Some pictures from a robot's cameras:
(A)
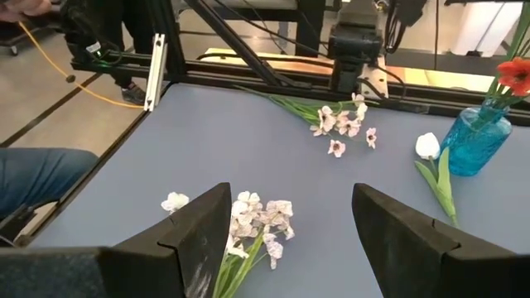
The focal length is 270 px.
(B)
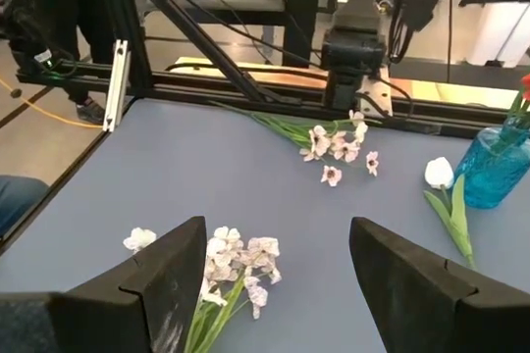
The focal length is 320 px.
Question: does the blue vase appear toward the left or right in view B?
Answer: right

